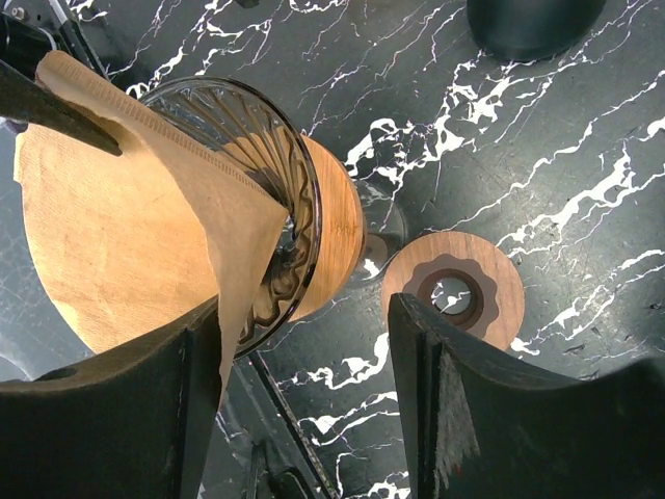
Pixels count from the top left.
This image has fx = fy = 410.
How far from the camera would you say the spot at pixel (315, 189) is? 13.7 cm
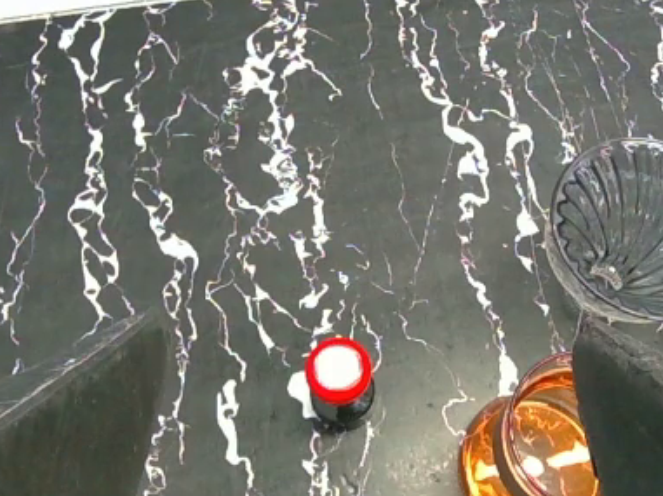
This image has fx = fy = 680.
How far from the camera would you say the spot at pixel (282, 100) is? 53.4 cm
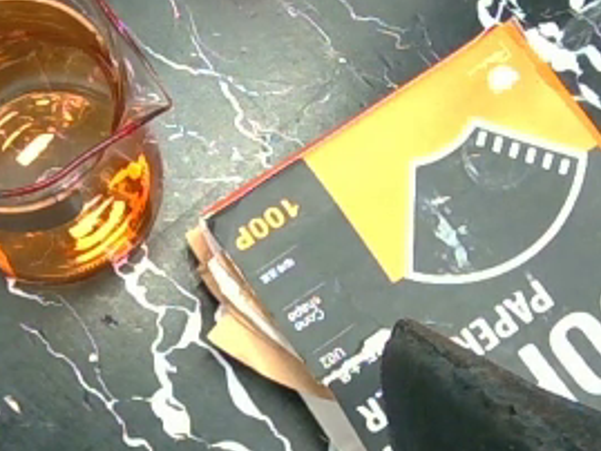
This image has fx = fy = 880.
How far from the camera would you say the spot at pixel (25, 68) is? 30.1 cm
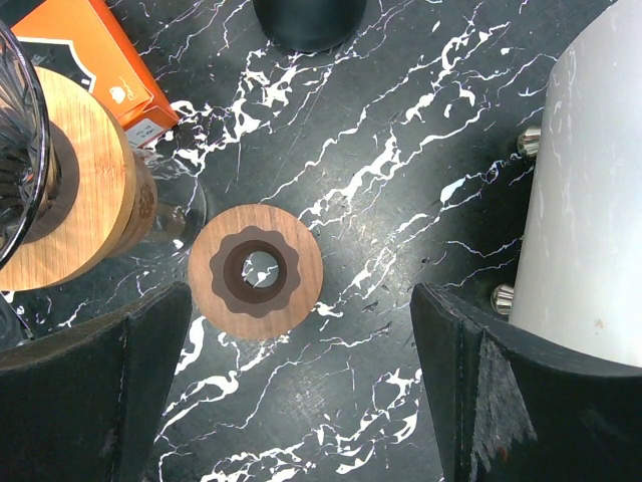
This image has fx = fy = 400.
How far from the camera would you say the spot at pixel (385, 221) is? 31.8 cm
